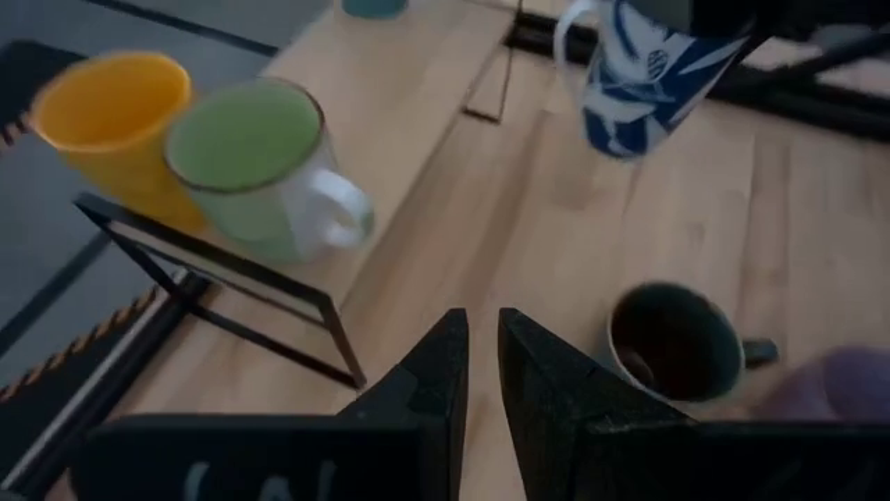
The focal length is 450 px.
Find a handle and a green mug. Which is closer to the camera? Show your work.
Handle: at (331, 185), depth ~ 25.0 cm
Green mug: at (252, 160), depth ~ 28.7 cm
Compare the depths: 25.0 < 28.7
Answer: handle
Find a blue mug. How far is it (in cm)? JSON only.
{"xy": [657, 68], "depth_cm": 27.2}
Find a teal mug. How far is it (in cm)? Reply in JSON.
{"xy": [672, 348], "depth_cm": 39.6}
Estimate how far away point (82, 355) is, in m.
1.295
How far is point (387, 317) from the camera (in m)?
0.459
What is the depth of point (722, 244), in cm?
51.0
